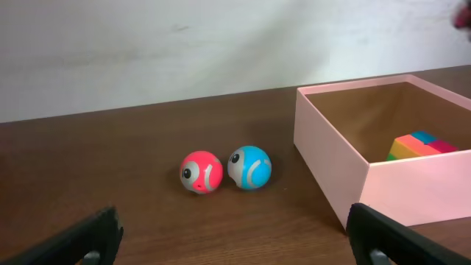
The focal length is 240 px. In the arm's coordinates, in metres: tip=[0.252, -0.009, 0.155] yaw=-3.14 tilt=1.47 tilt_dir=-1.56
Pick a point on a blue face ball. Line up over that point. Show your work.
Blue face ball: pixel (249, 165)
Where the gripper would land: below the image
Offset right in the image ≈ 0.007 m
Offset up in the image ≈ 0.172 m
Image right, in the arm's axes = (cos(yaw), sin(yaw)) = (cos(-3.14), sin(-3.14)) = (-1.000, -0.002)
Image up, in the arm's axes = (-sin(yaw), cos(yaw)) = (0.002, -1.000)
Move = offset right · image right + offset up · image up = 0.007 · (-1.000, -0.002) + 0.172 · (0.002, -1.000) = (-0.007, -0.172) m
Goal = tip + move = (0.252, -0.009) + (-0.007, -0.172) = (0.245, -0.181) m
Distance to move = √((-0.007)² + (-0.172)²) = 0.172 m
Lined up before the move (within 0.02 m)? 0.172 ≥ 0.02, so no
